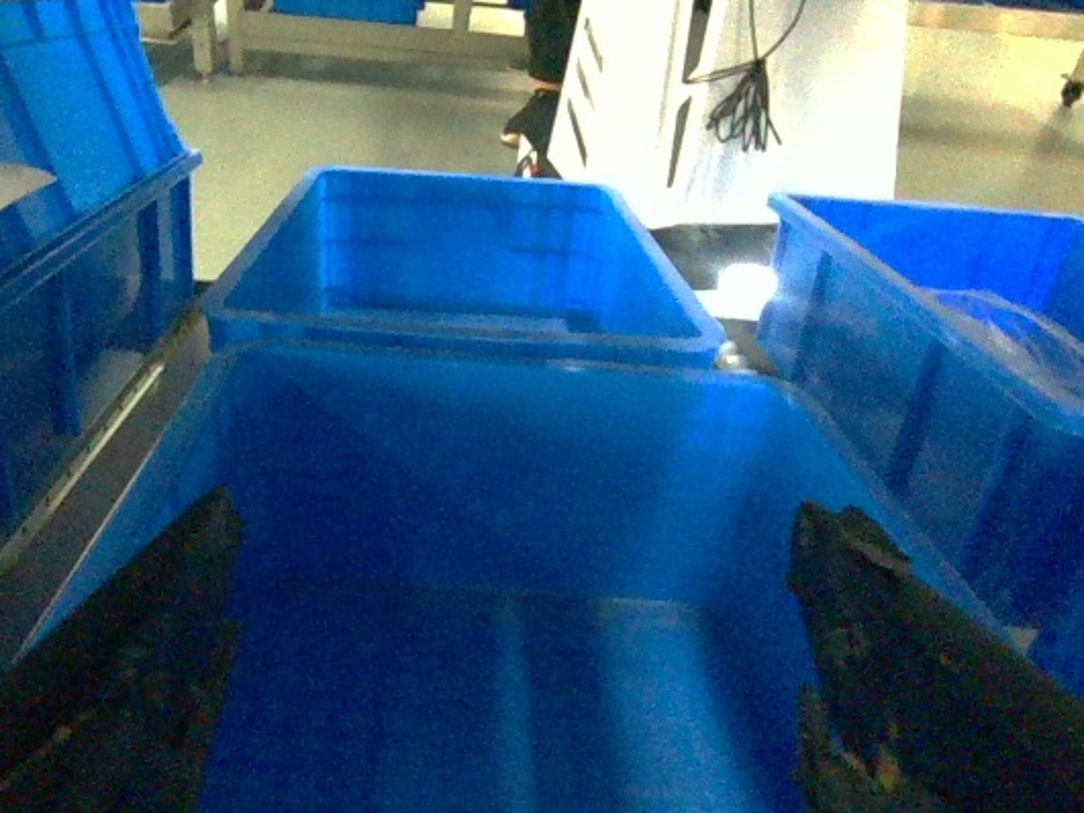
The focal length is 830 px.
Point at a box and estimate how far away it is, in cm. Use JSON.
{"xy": [405, 260], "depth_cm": 89.4}
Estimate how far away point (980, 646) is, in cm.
7.2
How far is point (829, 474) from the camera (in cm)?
39.4
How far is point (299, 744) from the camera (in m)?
0.41
